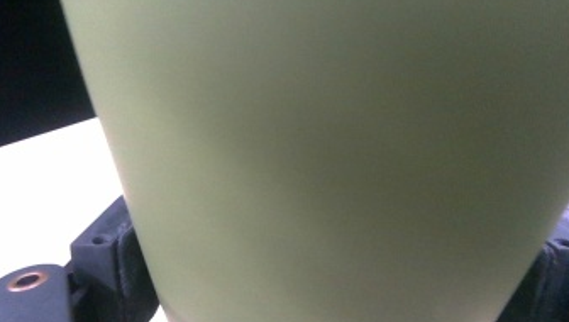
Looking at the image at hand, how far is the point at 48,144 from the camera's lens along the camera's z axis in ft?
1.576

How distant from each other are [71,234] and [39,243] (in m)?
0.028

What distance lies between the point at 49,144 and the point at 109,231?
1.638ft

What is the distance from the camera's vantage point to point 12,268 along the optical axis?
31.8cm

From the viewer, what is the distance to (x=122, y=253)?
0.067m

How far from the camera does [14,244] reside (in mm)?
342

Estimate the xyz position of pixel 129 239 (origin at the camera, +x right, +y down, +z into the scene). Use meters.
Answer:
(-0.030, 0.015, 0.070)

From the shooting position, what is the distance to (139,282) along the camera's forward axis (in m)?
0.073

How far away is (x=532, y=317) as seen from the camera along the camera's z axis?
0.070 meters

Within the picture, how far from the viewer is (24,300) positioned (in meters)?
0.056

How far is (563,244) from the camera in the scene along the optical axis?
0.220ft

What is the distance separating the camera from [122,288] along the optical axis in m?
0.068

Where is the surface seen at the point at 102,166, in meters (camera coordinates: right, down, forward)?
(-0.224, 0.007, 0.446)

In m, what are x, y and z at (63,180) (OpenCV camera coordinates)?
(-0.258, 0.023, 0.421)
